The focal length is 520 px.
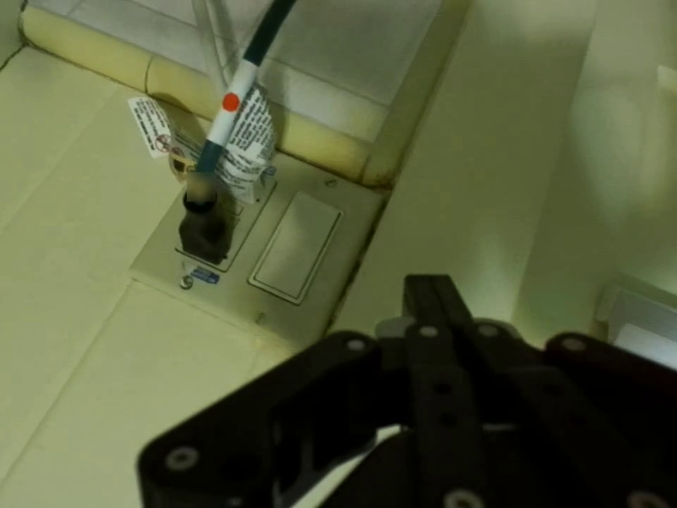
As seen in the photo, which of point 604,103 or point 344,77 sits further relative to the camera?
point 604,103

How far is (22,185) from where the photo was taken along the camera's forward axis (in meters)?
0.30

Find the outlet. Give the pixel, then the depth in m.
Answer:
[244,226], 0.301 m

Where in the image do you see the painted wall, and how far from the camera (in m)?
(88,382), 0.263 m

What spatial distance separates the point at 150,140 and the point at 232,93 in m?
0.11

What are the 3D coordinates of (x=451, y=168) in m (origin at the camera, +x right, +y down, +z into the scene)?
(0.071, -0.054, 0.326)

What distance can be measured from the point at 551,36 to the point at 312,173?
212 millimetres

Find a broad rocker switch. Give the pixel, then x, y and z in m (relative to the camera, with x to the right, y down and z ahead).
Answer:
(297, 248), at (-0.024, -0.003, 0.300)

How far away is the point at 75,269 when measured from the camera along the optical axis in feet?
0.94

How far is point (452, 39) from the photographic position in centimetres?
36.8

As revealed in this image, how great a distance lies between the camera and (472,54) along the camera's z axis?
0.36 meters

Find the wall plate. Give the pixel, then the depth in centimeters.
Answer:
(334, 275), 29.6 centimeters

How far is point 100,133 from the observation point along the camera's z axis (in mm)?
323

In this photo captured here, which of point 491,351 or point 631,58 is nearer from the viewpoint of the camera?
point 491,351

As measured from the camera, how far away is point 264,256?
0.969ft

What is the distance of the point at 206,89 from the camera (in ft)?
1.06

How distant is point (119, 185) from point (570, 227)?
362 mm

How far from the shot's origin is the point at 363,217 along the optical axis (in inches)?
12.35

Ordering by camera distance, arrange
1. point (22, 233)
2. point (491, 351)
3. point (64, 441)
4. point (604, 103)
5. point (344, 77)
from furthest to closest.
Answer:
point (604, 103) > point (344, 77) > point (22, 233) > point (64, 441) > point (491, 351)

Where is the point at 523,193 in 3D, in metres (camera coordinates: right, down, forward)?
(0.115, -0.038, 0.324)

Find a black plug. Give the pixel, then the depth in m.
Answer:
(206, 236), 0.267 m

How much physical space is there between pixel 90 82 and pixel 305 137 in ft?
0.49

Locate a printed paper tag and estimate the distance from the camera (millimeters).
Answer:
(249, 142), 249 millimeters
